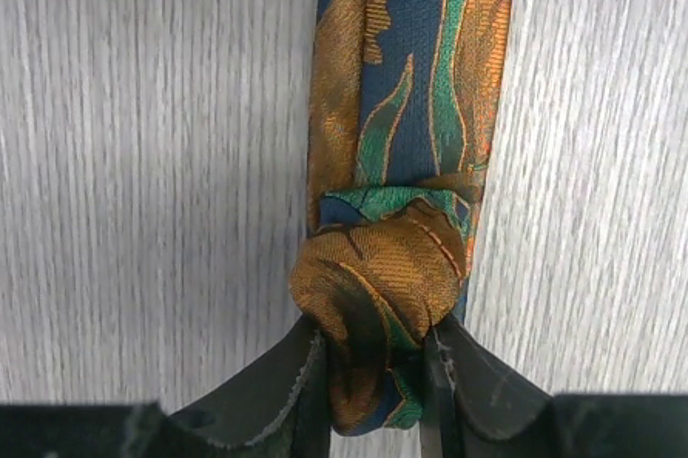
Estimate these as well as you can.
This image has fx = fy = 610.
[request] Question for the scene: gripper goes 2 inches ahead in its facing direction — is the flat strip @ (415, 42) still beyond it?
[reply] nope
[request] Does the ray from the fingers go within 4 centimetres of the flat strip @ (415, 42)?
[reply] nope
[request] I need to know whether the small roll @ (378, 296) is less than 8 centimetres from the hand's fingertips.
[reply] yep
